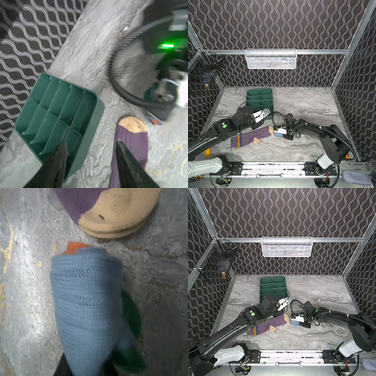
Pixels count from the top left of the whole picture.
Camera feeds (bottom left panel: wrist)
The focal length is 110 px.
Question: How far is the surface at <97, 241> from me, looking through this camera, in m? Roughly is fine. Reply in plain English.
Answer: The range from the camera to the surface at <97, 241> is 0.11 m.

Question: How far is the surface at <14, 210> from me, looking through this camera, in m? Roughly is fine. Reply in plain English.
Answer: The range from the camera to the surface at <14, 210> is 0.10 m.

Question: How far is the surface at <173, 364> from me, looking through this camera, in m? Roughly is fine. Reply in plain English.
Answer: The range from the camera to the surface at <173, 364> is 0.12 m.

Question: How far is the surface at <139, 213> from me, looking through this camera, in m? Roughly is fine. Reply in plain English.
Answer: The range from the camera to the surface at <139, 213> is 0.09 m.

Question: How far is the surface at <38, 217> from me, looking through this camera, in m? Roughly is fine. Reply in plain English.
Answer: The range from the camera to the surface at <38, 217> is 0.10 m.

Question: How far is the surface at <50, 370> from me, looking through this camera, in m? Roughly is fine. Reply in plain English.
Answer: The range from the camera to the surface at <50, 370> is 0.11 m.

